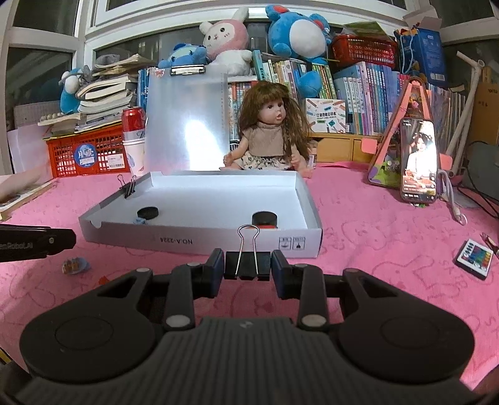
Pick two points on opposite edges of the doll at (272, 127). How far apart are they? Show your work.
Real size ≈ 17.7 cm
Opposite edges: (238, 125), (308, 130)
Size in the image = sqrt((308 - 238)^2 + (130 - 125)^2) = 70 px
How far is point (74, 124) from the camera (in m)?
0.57
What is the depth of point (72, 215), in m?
0.34
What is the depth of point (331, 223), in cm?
31.6
